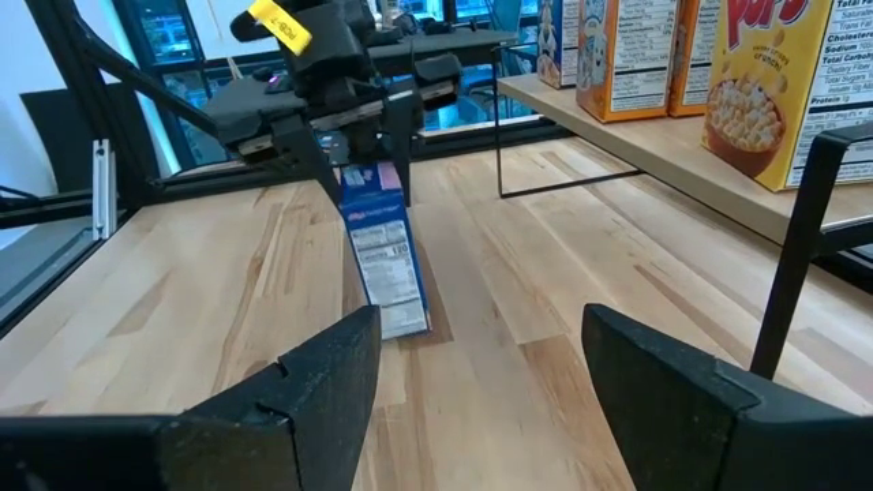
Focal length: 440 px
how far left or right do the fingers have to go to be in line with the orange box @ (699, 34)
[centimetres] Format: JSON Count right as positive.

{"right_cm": 14.0}

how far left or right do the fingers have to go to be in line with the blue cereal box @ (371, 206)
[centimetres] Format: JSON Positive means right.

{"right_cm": -5.9}

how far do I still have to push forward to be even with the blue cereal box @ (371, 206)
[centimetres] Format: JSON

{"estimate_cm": 18.4}

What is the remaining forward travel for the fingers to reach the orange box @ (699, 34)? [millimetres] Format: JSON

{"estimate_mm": 193}

